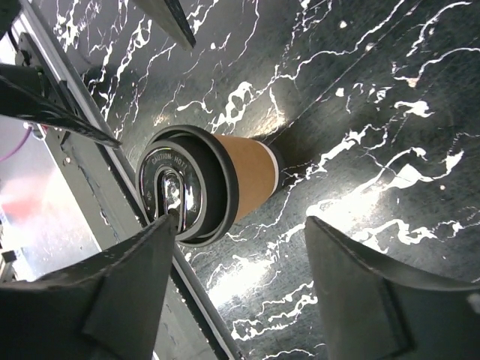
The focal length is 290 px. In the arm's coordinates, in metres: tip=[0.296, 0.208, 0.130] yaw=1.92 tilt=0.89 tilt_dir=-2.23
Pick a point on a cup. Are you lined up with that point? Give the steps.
Cup: at (202, 178)
Going straight down, the gripper lands at: (320, 187)
Offset right in the picture ≈ -0.038 m
Offset up in the picture ≈ 0.018 m
Picture right, in the arm's axes = (cos(yaw), sin(yaw)) = (cos(1.92), sin(1.92)) = (-0.342, 0.940)
Picture up, in the arm's axes = (-sin(yaw), cos(yaw)) = (-0.940, -0.342)
Move = offset right × picture right + offset up × picture up = -0.038 × (-0.342, 0.940) + 0.018 × (-0.940, -0.342) = (-0.004, -0.042) m
Target = tip + move = (0.296, 0.208) + (-0.004, -0.042) = (0.292, 0.166) m
Length of the move = √((-0.004)² + (-0.042)²) = 0.042 m
Lined up (within 0.02 m)? 0.042 ≥ 0.02, so no
